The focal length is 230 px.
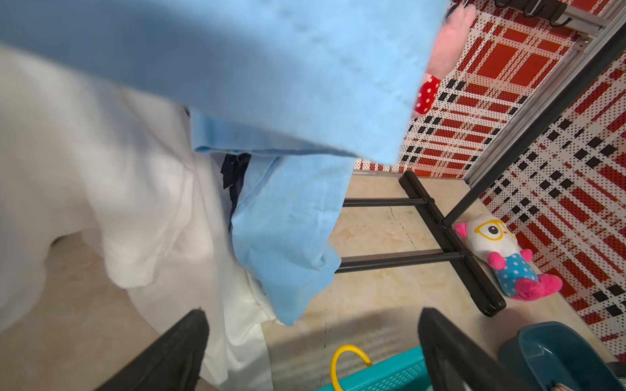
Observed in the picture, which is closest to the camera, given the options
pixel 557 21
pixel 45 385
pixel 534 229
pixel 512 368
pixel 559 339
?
pixel 45 385

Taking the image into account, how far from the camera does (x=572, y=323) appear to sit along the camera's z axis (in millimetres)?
515

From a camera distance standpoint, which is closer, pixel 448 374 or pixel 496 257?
pixel 448 374

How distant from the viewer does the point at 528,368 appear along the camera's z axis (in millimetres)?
361

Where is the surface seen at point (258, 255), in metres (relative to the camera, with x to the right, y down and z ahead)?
(-0.069, 0.072, 0.292)

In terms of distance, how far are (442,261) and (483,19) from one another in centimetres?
50.4

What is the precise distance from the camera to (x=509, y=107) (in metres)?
0.678

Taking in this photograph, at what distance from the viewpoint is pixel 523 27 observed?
0.517m

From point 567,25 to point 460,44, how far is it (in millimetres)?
310

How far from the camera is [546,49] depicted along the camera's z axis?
1.852ft

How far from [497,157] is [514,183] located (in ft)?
0.315

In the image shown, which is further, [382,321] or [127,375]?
[382,321]

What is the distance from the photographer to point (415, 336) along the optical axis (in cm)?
41.8

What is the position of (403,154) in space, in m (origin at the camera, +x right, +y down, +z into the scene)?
(0.298, -0.126, 0.753)

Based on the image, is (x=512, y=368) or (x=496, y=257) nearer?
(x=512, y=368)

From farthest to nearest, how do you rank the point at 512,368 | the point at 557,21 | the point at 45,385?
the point at 557,21
the point at 512,368
the point at 45,385

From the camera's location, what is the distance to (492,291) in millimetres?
474

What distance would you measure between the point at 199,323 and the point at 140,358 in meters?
0.026

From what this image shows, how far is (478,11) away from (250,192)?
0.613 m

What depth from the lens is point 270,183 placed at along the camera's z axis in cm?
20.7

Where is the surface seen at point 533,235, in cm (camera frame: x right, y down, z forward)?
(65.6, 11.2, 68.5)

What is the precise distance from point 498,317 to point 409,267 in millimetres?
198

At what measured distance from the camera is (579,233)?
23.18 inches
